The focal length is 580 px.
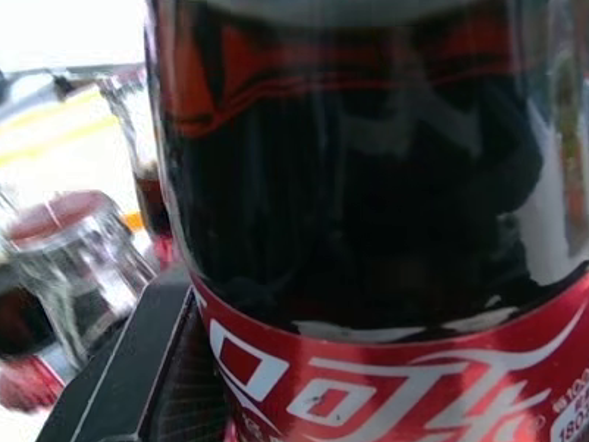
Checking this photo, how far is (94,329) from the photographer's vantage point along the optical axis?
15.3 cm

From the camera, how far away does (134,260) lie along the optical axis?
0.157 m

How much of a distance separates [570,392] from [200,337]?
0.139 ft

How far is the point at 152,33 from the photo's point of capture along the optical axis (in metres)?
0.064

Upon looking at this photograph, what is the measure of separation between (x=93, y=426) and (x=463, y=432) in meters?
0.037

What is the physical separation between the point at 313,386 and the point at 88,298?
0.107 metres

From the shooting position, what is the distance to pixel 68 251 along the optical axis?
0.143 meters

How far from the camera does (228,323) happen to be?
59 mm

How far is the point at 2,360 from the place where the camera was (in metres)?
0.230

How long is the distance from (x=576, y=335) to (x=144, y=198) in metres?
0.240

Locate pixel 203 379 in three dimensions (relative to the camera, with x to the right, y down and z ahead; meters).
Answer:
(-0.011, 0.019, 0.070)

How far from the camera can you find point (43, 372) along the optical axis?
0.746ft

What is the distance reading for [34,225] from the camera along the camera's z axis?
15.1cm

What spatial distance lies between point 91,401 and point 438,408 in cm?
3.5

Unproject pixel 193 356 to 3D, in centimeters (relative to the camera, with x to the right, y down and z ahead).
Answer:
(-1.2, 1.6, 6.9)

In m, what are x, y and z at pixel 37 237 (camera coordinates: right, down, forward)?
(-0.064, 0.004, 0.145)

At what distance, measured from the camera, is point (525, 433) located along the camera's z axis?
59 millimetres
